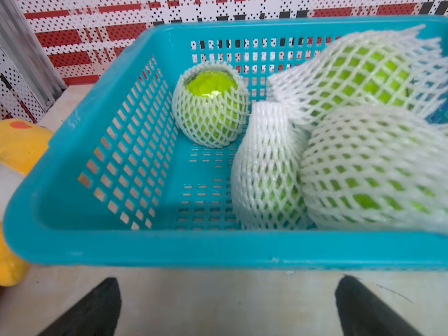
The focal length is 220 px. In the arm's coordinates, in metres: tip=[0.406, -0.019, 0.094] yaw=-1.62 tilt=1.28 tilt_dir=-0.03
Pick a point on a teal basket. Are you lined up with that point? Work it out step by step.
Teal basket: pixel (215, 249)
Spot straight below the gripper: (228, 289)
Offset right in the picture: about -0.003 m
Offset up in the picture: about 0.005 m
Picture right, in the arm's axes = (cos(yaw), sin(yaw)) = (cos(-1.62), sin(-1.62)) = (-0.049, -0.999)
Picture up, in the arm's axes = (-sin(yaw), cos(yaw)) = (0.999, -0.049)
Move = offset right * picture right + offset up * picture up = -0.003 * (-0.049, -0.999) + 0.005 * (0.999, -0.049) = (0.005, 0.003) m
Target = tip + move = (0.406, -0.019) + (0.005, 0.003) = (0.411, -0.016) m
Distance to move = sqrt(0.005^2 + 0.003^2) = 0.006 m
Lined up (within 0.02 m)? 0.006 < 0.02, so yes
